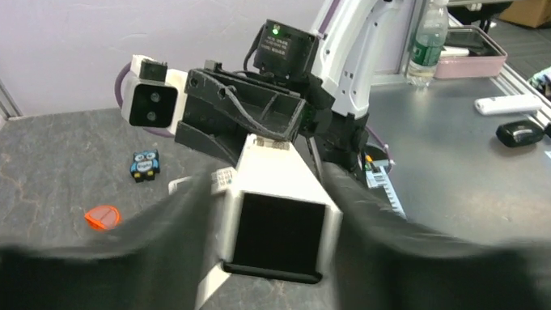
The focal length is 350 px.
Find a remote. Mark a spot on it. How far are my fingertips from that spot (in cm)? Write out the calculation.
Where the fingertips would meet: at (267, 170), depth ≈ 14.9 cm
Remote: at (522, 103), depth ≈ 79.6 cm
Forward = object depth - fingertip depth = 79.6 - 14.9 = 64.7 cm
Right of the fingertips ≈ 57.7 cm
Down from the fingertips ≈ -7.2 cm
Distance = sqrt(forward^2 + right^2 + down^2) = sqrt(64.7^2 + 57.7^2 + (-7.2)^2) = 87.0 cm
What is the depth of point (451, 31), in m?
1.011
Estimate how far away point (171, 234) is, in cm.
7.8
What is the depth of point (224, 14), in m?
0.788
